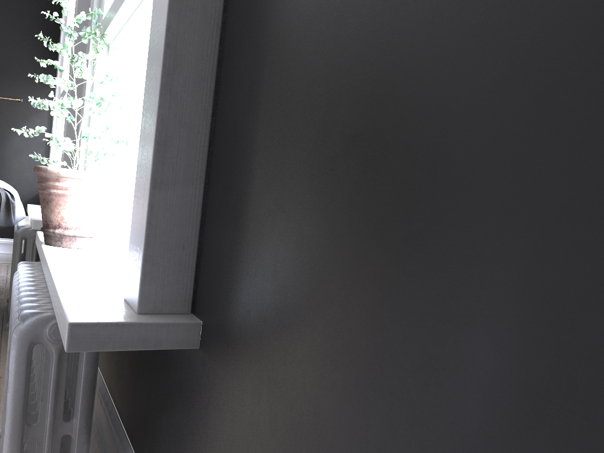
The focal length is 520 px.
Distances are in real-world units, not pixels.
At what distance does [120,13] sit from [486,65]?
1.95 meters

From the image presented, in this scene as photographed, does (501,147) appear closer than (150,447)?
Yes

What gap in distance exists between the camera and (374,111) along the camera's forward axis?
71 centimetres

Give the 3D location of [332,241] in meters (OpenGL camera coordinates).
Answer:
(0.05, -0.01, -0.77)

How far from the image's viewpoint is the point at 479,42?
55cm

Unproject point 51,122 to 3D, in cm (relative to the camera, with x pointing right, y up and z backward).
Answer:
(-338, 154, -705)

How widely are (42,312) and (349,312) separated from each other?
1179mm

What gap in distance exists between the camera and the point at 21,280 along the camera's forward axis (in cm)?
198

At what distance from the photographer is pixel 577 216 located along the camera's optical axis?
442 mm

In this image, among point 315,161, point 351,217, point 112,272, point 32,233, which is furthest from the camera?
point 32,233

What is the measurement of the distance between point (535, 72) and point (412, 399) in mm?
369

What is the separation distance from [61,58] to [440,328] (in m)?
5.43

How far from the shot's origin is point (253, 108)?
1075 millimetres

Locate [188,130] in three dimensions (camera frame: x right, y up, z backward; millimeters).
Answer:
(-275, 259, -1266)

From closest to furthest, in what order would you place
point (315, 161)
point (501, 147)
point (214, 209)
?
point (501, 147) → point (315, 161) → point (214, 209)

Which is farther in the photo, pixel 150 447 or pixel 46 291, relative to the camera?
pixel 46 291

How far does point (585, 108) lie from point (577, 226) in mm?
100

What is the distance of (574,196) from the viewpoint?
445 mm

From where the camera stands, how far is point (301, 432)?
813mm

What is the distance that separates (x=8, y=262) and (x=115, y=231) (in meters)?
5.05

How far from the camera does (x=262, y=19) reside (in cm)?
107

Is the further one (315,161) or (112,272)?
(112,272)

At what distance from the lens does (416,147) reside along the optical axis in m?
0.63
